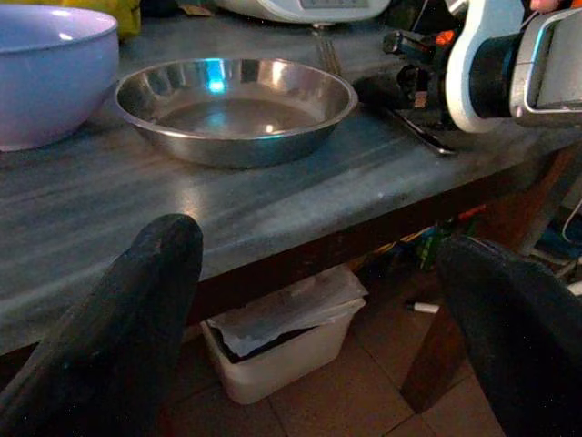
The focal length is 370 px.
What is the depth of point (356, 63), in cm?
42.3
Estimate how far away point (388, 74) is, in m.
0.26
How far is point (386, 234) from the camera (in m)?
0.24
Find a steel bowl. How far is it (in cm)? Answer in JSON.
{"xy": [219, 113], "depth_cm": 27.0}
